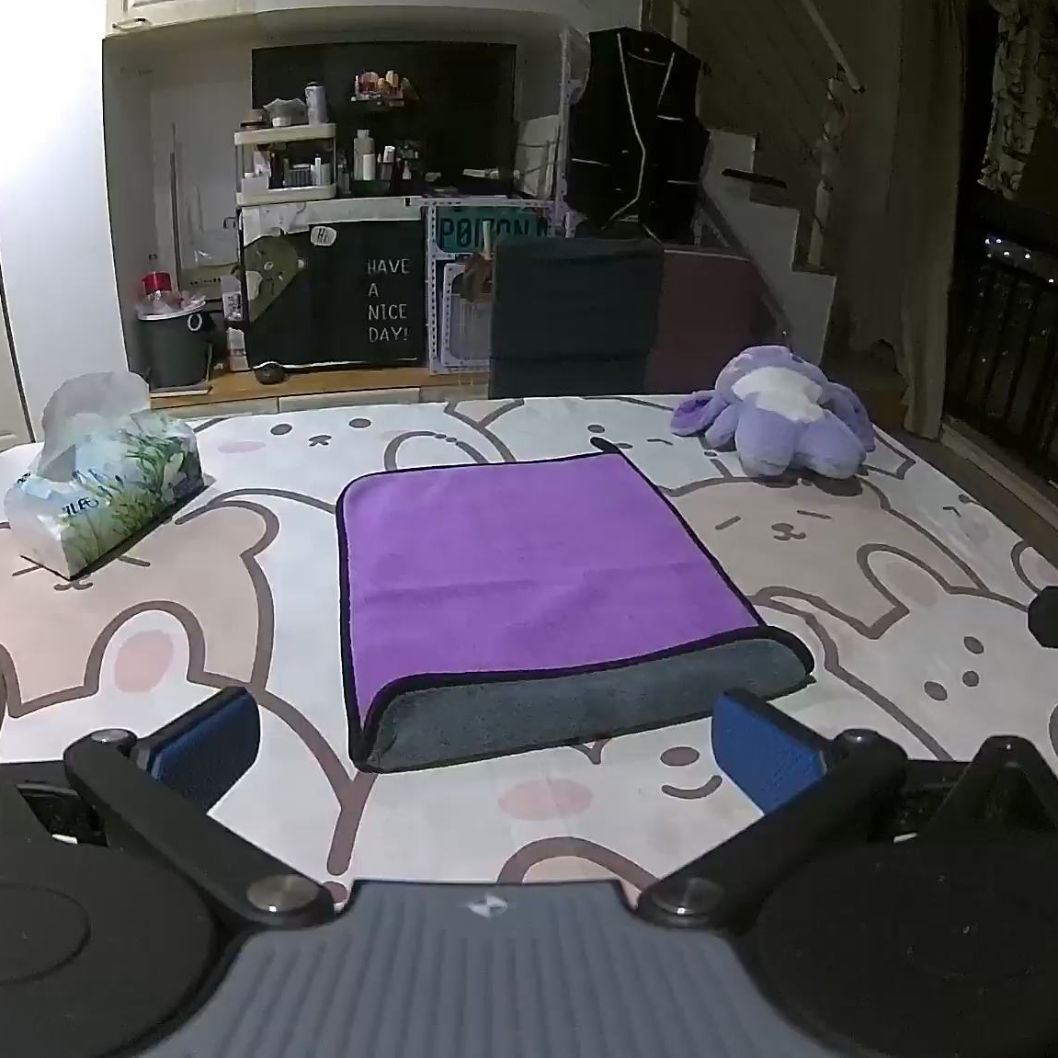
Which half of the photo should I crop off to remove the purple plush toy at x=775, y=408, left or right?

right

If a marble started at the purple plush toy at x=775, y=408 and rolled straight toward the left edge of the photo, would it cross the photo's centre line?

yes

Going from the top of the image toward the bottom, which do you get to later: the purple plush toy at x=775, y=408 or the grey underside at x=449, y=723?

the grey underside

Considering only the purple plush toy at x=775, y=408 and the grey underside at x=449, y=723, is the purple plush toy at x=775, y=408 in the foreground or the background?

the background

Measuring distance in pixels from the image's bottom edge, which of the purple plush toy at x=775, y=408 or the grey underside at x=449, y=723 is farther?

the purple plush toy

